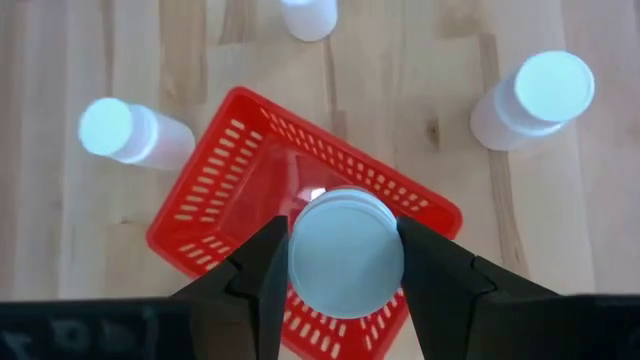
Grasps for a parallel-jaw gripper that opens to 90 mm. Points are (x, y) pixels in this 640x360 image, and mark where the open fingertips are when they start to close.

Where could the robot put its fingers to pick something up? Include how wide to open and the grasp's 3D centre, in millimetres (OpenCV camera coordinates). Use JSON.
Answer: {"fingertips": [[490, 66], [558, 150]], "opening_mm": 61, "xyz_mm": [118, -40, 185]}

